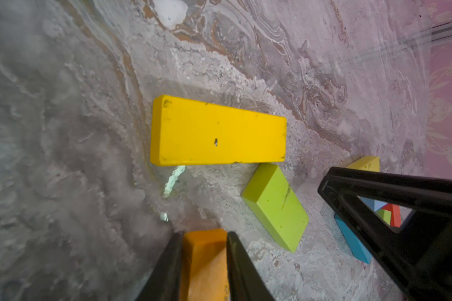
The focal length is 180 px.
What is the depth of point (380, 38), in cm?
27.0
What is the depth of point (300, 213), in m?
0.136
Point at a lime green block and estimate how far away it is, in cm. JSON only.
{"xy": [269, 196], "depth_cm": 11.6}
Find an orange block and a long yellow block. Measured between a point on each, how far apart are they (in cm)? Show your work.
Orange block: pixel (204, 279), depth: about 9.1 cm
Long yellow block: pixel (202, 133), depth: about 8.8 cm
Offset in the image plane: about 7.0 cm
Depth offset = 9.1 - 8.8 = 0.3 cm
Distance = sqrt(offset in the image plane^2 + depth offset^2) = sqrt(7.0^2 + 0.3^2) = 7.0 cm
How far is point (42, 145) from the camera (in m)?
0.068
